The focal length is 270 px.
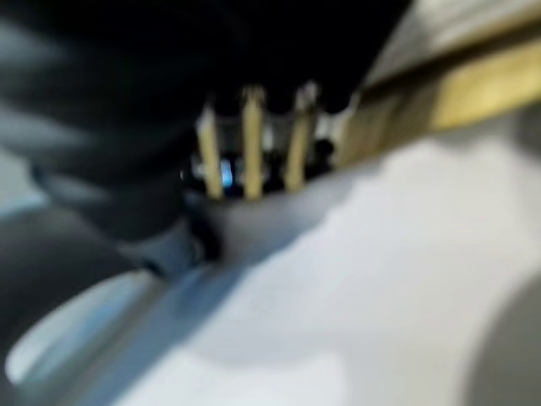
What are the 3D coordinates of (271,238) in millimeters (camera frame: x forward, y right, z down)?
(107, 6, 9)

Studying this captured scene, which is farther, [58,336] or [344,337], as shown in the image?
[58,336]

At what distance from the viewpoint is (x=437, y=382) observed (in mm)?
76

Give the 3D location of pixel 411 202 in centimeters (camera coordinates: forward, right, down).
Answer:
(10.9, 6.3, -0.5)

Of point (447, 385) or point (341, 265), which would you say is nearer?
point (447, 385)

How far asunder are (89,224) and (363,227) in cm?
9.2

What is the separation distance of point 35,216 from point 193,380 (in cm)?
7.7

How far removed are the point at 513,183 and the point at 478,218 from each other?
0.02 metres

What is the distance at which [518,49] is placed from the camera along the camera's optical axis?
13.1cm

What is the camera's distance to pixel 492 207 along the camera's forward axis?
101mm

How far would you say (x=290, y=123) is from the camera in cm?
9.0

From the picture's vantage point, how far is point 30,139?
0.05m

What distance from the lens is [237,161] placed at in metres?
0.10

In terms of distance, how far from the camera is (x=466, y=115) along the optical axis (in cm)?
14.1

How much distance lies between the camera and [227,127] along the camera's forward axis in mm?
90

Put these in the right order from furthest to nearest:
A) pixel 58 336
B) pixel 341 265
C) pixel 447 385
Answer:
pixel 58 336 > pixel 341 265 > pixel 447 385

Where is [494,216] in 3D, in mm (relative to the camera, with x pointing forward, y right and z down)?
(99, 87, 0)

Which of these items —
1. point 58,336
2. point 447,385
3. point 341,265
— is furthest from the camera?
point 58,336

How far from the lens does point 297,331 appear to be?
9.1 centimetres

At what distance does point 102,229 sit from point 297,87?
0.227ft

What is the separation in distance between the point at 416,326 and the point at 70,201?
0.355ft

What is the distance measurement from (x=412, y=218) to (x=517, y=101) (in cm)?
8.2
